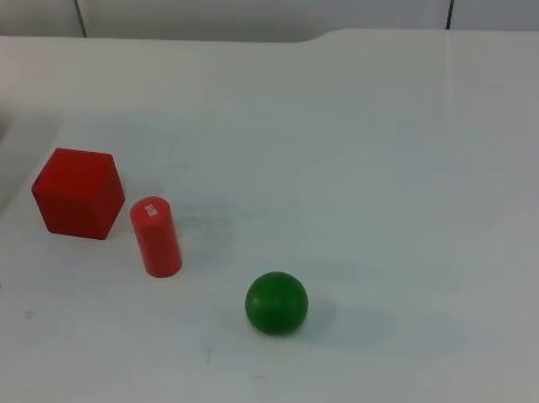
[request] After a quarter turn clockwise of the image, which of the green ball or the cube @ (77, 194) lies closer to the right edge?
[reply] the cube
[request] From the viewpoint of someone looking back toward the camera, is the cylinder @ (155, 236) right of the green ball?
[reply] yes
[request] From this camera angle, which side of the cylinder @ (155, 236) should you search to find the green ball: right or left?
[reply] right
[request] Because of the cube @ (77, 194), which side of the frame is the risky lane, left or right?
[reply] left
